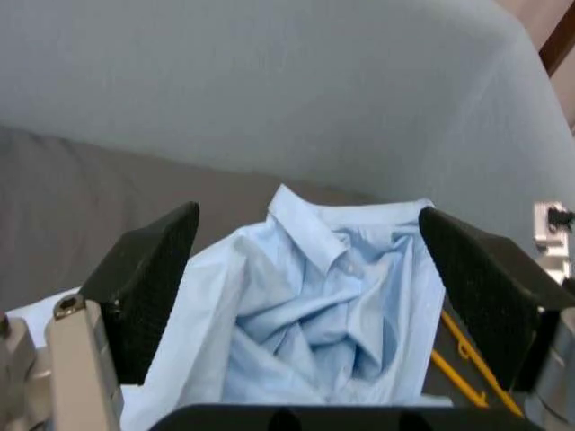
1. Compute the depth of the spot at pixel (482,39) in camera coordinates.
About 61.3cm
2. Compared with the spot at pixel (44,282), is the spot at pixel (561,151) closer to the camera?
No
3. How far off is the spot at pixel (265,194) from whoever took this picture?
About 59.9cm
4. distance from camera to the spot at pixel (310,62)?
About 57.4cm
5. What's the camera depth reading for the spot at pixel (143,113)?
About 56.3cm
6. What's the distance to the spot at pixel (123,138) from the camera position?
About 58.0cm
7. If I drew a straight line from the spot at pixel (265,194) to the spot at pixel (310,62), how long would it be?
About 21.6cm
